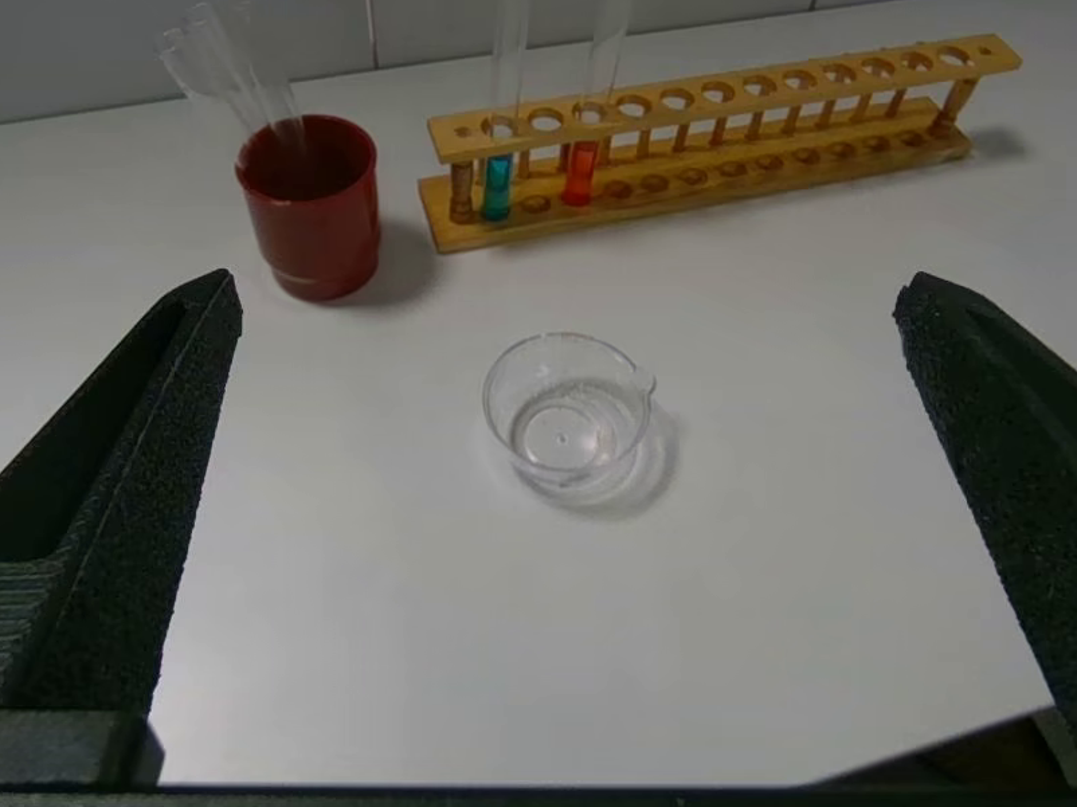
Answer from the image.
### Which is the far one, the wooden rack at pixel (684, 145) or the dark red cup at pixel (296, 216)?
The wooden rack.

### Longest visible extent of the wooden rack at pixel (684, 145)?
~39.9 cm.

